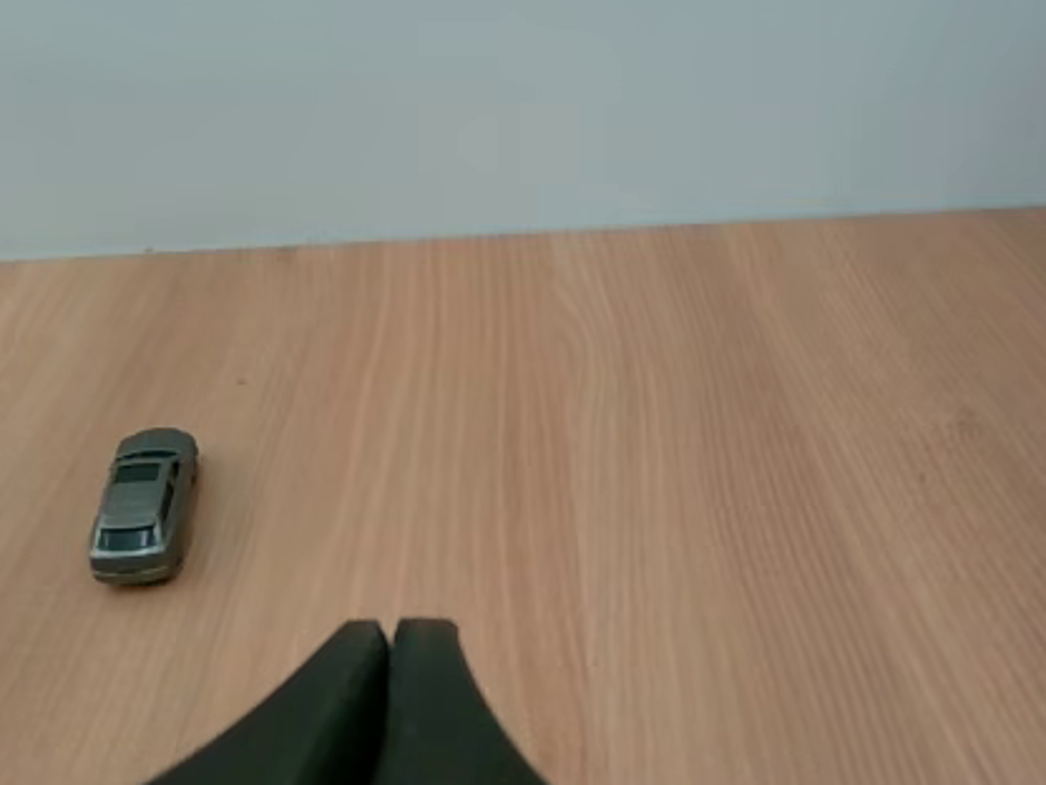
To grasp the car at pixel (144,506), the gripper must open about 0.03m.
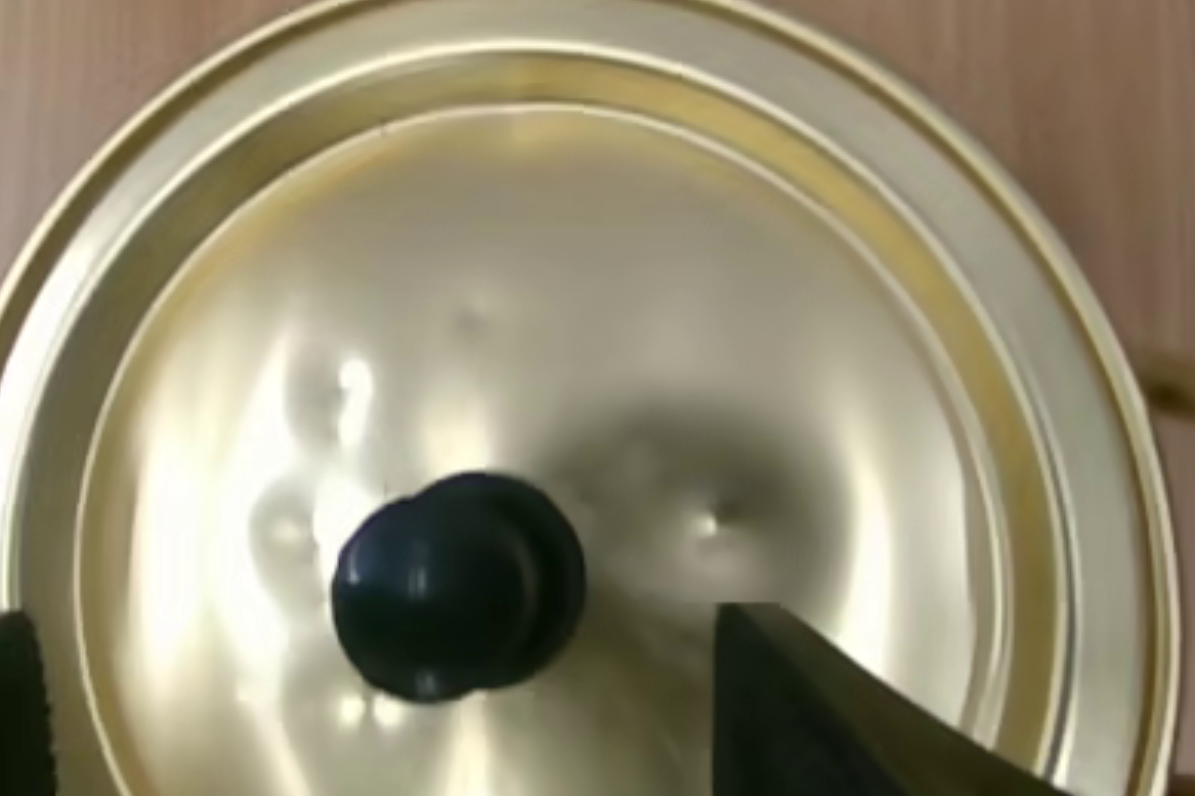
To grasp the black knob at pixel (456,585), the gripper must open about 0.03m.
